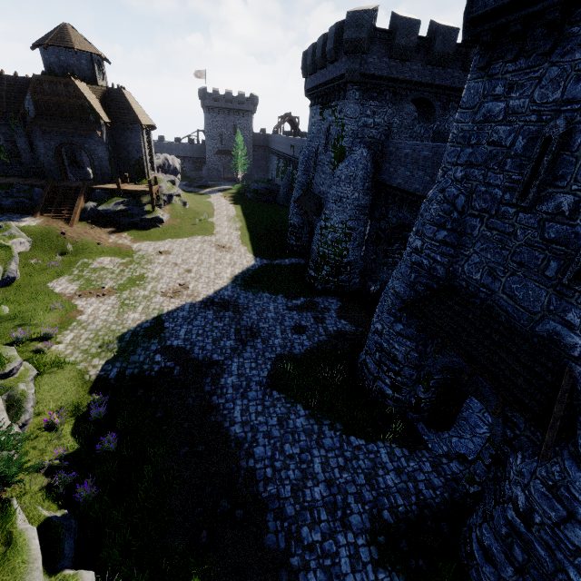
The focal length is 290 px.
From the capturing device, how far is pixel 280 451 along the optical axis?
1110 cm

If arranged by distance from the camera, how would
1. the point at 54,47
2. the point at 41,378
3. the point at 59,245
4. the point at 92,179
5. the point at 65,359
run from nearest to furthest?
1. the point at 41,378
2. the point at 65,359
3. the point at 59,245
4. the point at 54,47
5. the point at 92,179

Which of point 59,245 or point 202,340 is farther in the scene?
point 59,245

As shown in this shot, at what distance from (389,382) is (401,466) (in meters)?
3.29

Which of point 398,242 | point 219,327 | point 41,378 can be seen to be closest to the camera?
point 41,378

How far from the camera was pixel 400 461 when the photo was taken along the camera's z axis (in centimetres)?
1129

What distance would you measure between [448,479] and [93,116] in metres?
38.8

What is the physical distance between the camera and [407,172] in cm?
1738

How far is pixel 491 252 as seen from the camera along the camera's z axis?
8961 millimetres

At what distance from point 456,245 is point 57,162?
1457 inches

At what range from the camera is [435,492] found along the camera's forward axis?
408 inches

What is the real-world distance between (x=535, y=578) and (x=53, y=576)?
37.1ft

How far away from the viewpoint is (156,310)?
18.1 m

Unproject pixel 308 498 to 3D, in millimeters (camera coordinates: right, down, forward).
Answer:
(594, 6987, 9742)

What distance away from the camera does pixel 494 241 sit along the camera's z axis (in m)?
8.86

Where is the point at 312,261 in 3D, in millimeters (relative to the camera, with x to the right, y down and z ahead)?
(1870, -2404, 24422)

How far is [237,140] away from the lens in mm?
56125

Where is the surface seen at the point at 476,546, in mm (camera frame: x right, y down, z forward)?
(5382, 7435, 8422)

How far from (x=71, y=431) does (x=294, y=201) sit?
2390 centimetres

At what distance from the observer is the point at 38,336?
14.7 m

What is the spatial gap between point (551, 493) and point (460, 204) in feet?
27.1

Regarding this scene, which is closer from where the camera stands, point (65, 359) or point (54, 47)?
point (65, 359)

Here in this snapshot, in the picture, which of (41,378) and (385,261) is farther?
(385,261)
